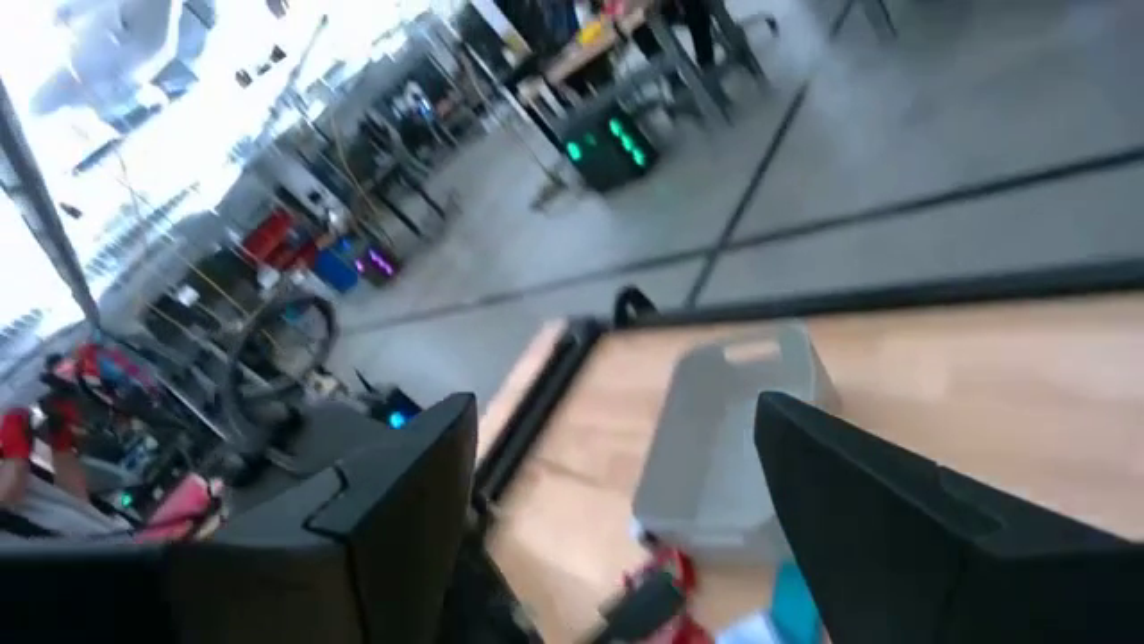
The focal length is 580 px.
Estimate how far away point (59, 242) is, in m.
4.00
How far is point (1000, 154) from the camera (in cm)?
184.0
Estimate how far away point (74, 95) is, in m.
3.90
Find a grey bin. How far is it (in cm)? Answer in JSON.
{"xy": [701, 507], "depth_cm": 54.0}
